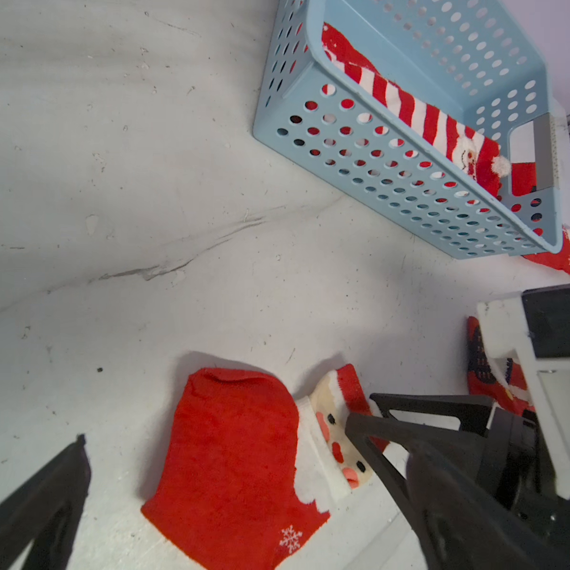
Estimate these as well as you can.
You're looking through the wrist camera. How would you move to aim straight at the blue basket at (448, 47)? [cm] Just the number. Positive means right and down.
20.8, -14.0

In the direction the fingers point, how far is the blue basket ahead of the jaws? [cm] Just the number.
34.6

